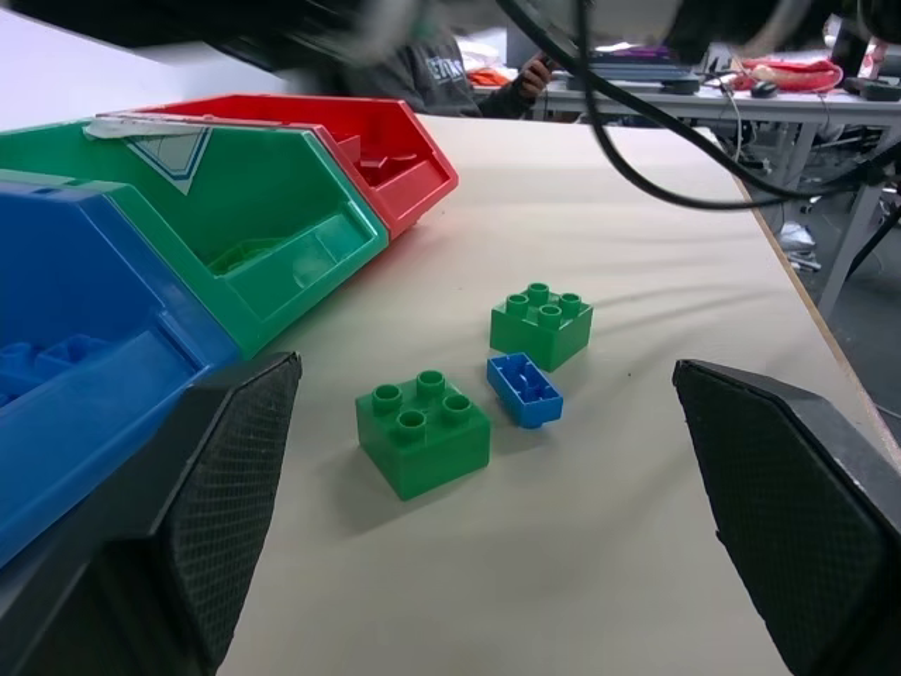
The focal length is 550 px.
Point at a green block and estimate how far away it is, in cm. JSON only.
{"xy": [424, 433], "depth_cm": 16.4}
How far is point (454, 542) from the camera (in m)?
0.153
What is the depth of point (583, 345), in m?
0.244
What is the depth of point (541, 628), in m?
0.127
